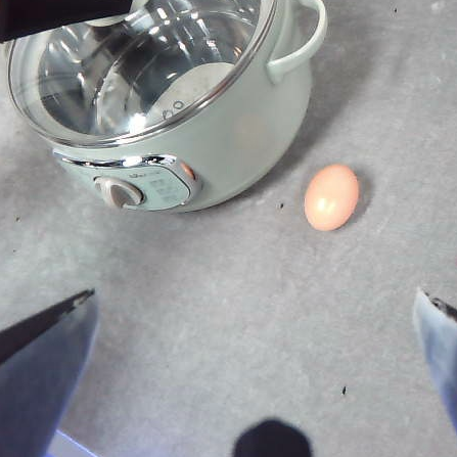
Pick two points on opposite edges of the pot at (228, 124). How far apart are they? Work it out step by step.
Actual size ~ 25.1 cm
Edges: (9, 90), (310, 90)
Size in the image = 310 - 9 = 301 px
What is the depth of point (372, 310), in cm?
36.1
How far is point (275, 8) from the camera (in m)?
0.336
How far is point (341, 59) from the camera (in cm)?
46.4
